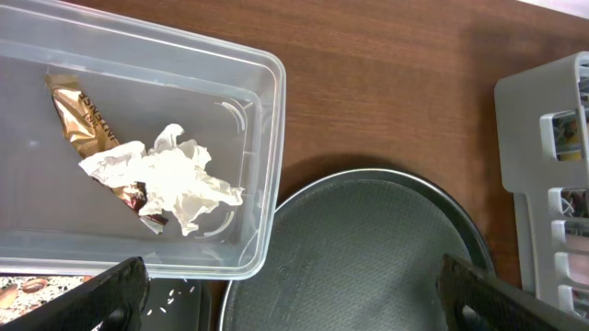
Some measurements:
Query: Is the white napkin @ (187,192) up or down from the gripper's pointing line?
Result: Down.
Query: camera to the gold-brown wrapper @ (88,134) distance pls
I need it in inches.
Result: About 11.0 inches.
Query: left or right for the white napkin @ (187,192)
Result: Left.
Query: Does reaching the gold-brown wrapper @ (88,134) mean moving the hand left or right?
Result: Left.
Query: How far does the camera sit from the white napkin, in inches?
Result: About 11.0 inches.
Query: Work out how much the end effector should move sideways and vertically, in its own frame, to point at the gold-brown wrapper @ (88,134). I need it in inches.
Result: Left 7.7 inches; down 1.0 inches.
